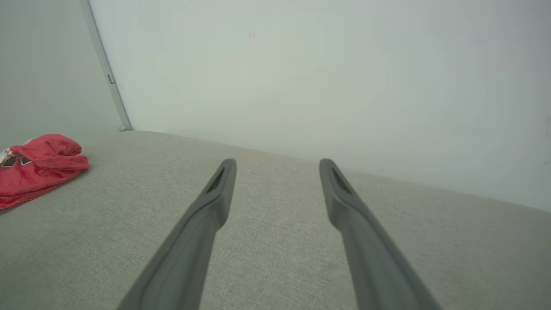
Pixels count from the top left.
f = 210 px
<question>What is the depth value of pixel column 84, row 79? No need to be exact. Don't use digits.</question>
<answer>Seventy-eight centimetres</answer>
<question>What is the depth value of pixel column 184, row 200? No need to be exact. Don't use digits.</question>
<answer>Thirty-four centimetres</answer>
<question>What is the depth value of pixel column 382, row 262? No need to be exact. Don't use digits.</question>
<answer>Six centimetres</answer>
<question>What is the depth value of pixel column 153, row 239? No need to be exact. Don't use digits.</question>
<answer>Twenty-eight centimetres</answer>
